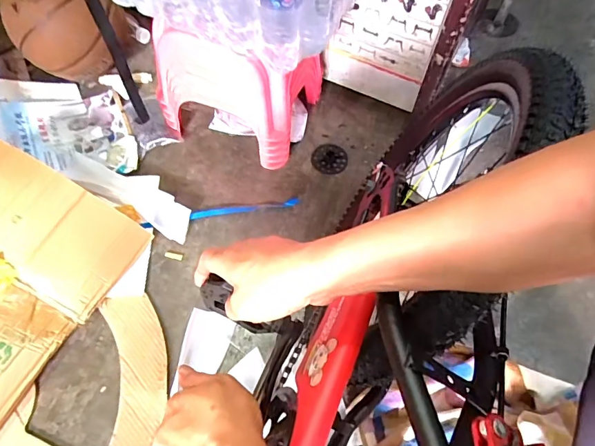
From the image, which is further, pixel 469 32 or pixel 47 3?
pixel 469 32

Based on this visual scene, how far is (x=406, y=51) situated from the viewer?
803mm

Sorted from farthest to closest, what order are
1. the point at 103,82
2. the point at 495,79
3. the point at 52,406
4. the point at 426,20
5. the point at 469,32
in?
1. the point at 469,32
2. the point at 103,82
3. the point at 426,20
4. the point at 52,406
5. the point at 495,79

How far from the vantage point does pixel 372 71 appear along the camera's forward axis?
0.885m

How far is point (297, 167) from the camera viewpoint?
2.890ft

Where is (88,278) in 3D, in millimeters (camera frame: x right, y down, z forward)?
(-359, 95, 709)

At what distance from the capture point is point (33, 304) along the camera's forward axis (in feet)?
2.190

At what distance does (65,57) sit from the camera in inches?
34.23

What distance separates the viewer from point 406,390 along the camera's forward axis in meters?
0.285

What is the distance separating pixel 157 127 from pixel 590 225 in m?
0.824

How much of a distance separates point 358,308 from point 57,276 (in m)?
0.554

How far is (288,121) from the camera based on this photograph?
773 millimetres

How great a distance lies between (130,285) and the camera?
74.1cm

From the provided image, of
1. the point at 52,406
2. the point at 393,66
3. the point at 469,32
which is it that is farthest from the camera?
the point at 469,32

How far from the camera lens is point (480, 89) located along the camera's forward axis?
527 mm

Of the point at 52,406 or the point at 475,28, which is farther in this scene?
the point at 475,28

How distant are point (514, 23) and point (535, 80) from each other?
0.918 meters

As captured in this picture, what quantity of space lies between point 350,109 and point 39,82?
0.698 meters

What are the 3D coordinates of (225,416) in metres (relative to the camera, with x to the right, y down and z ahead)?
(-0.059, 0.158, 0.338)

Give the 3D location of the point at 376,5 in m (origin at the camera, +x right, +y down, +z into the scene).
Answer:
(0.143, -0.395, 0.750)

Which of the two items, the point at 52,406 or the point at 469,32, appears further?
the point at 469,32

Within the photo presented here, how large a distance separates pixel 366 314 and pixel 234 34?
466 millimetres

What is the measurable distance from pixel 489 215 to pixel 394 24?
626mm
